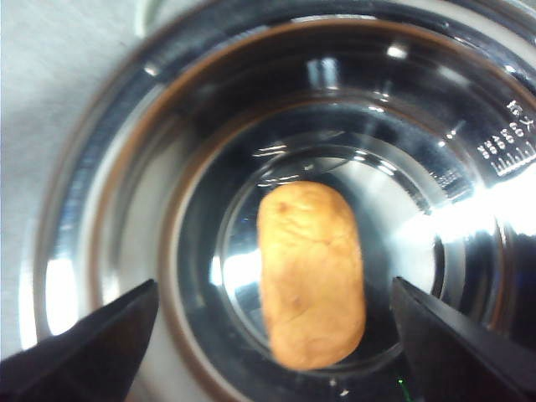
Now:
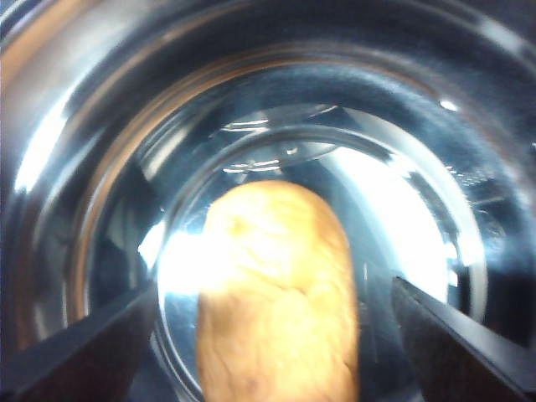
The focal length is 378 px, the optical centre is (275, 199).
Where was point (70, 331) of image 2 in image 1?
on the gripper
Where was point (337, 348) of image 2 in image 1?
[350, 276]
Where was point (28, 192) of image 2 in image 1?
[153, 191]
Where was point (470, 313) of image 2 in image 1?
[447, 273]
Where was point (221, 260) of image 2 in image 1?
[274, 227]
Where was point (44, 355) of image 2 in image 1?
on the gripper
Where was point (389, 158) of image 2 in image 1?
[382, 166]
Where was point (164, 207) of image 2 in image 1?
[224, 207]
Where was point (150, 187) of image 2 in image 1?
[216, 192]
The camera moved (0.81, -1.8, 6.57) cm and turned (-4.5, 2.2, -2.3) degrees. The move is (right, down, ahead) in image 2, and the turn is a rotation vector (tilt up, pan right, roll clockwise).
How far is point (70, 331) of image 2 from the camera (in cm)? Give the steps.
In image 1: it moves with the camera, so can't triangulate
Depth ≈ 8.9 cm
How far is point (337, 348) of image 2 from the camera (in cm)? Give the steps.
In image 1: (350, 276)
Lens distortion: small
With the camera's turn undone = (350, 276) rotated by (4.5, -2.2, 2.3) degrees = (332, 248)
Parallax in y = 248 - 348 = -100 px
Pixels from centre = 248 - 199 = 49 px
Depth = (focal length × move down - pixels from centre × move ahead) / parallax = (378 × (-1.8) - 49 × 6.57) / (-100) = (-680.4 - 321.93) / (-100) = -1002.33 / (-100) = 10.0 cm
